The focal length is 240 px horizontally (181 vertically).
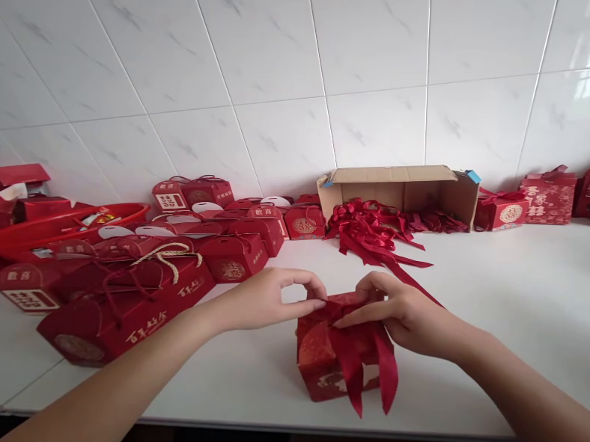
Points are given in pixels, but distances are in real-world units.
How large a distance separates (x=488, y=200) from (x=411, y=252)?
25.4 centimetres

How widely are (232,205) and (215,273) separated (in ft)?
1.095

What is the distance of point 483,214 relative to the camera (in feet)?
1.677

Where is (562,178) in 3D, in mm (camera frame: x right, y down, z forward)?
(635, -131, 440)

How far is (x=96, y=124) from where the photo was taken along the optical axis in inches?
31.74

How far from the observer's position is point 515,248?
1.370 ft

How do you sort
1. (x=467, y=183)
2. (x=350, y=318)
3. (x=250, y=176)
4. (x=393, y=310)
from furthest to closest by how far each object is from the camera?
(x=250, y=176) > (x=467, y=183) > (x=350, y=318) > (x=393, y=310)

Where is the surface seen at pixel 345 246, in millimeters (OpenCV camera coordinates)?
(120, 81, 556)

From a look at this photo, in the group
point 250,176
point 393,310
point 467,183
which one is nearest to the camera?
point 393,310

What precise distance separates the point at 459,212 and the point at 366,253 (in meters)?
0.295

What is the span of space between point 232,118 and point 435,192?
637 millimetres

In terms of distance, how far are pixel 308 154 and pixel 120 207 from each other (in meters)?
0.719

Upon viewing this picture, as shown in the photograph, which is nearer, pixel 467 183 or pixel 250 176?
pixel 467 183

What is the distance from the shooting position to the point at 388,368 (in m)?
0.204

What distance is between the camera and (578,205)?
0.480 metres

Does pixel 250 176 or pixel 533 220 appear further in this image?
pixel 250 176

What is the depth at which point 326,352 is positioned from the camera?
0.234m

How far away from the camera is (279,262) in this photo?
1.491 m

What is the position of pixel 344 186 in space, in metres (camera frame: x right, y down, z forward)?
(0.152, -0.138, 0.705)

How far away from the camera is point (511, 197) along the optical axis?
0.473 meters

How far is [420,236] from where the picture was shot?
1.790 feet

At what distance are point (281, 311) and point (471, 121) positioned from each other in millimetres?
696

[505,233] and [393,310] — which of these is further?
[505,233]
